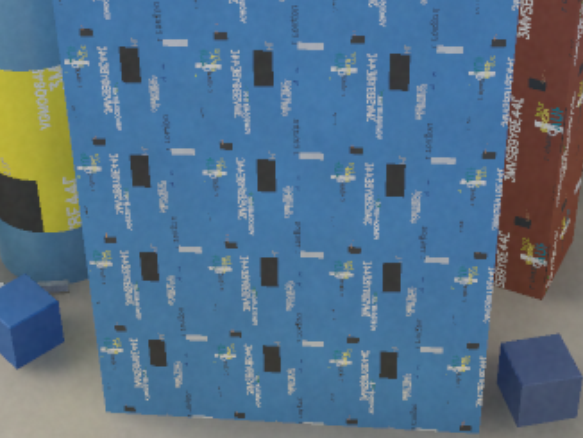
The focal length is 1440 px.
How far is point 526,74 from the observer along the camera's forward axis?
29.05 inches

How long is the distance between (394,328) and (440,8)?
0.18 m

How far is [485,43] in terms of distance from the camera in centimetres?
59.8

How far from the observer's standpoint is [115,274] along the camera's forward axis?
27.43 inches

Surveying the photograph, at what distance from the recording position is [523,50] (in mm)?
730

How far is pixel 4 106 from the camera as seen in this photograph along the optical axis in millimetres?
760

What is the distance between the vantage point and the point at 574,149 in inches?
31.21

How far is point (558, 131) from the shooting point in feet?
2.46

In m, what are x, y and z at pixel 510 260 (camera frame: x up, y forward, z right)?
(-0.023, 0.816, 0.123)

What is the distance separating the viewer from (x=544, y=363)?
74.3cm

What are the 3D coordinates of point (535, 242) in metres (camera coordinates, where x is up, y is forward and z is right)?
(-0.013, 0.801, 0.134)

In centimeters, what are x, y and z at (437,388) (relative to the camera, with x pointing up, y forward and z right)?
(-8.5, 72.8, 7.3)

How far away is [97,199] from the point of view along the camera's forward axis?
668 millimetres
